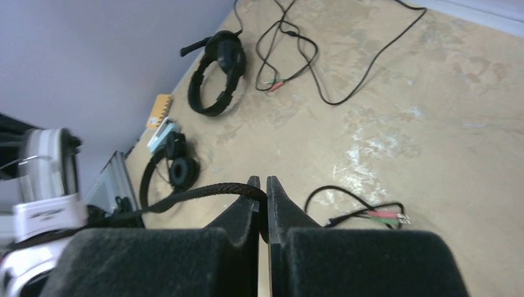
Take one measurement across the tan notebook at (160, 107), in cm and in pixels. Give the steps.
Physical size ≈ 10.4 cm
Edge pixels: (153, 128), (166, 94)
Size in pixels = √((166 − 153)² + (128 − 94)²) = 36 px
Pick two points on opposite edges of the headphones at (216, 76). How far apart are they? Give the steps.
Physical size ≈ 17.2 cm
Edge pixels: (209, 37), (223, 111)
Size in pixels = √((223 − 209)² + (111 − 37)²) = 75 px
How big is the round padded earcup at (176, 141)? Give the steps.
Physical size ≈ 5.8 cm
Edge pixels: (176, 132), (176, 158)
Size in pixels = 158 − 132 = 26 px
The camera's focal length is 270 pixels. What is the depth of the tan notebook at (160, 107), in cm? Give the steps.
Depth = focal length × physical size / size in pixels = 270 × 10.4 / 36 = 78.0 cm
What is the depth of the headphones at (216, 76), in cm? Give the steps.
Depth = focal length × physical size / size in pixels = 270 × 17.2 / 75 = 61.9 cm
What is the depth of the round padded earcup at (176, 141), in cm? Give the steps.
Depth = focal length × physical size / size in pixels = 270 × 5.8 / 26 = 60.2 cm
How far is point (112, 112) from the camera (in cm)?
77.8
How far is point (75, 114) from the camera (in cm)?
73.0
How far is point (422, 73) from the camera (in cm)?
38.4
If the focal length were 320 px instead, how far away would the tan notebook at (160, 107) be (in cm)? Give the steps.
Depth = focal length × physical size / size in pixels = 320 × 10.4 / 36 = 92.4 cm
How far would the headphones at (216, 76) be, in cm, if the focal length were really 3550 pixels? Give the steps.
Depth = focal length × physical size / size in pixels = 3550 × 17.2 / 75 = 814.1 cm
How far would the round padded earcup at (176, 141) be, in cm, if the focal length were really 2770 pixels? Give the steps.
Depth = focal length × physical size / size in pixels = 2770 × 5.8 / 26 = 617.9 cm
